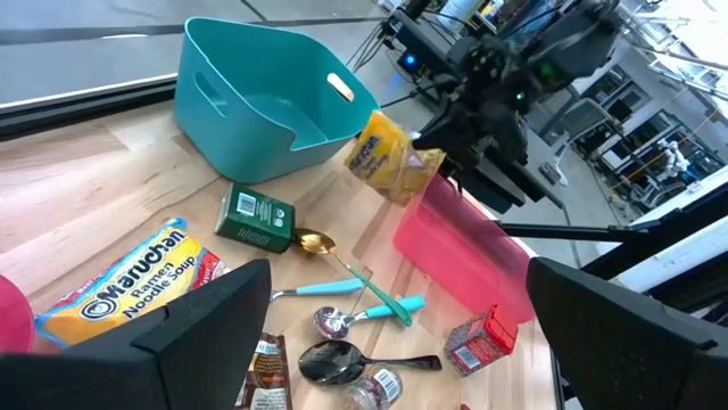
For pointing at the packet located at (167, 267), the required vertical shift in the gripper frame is down.
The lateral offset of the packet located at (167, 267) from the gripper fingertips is 18 cm to the left.
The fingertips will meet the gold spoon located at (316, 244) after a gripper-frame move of 7 cm to the left, 14 cm down and 32 cm forward.
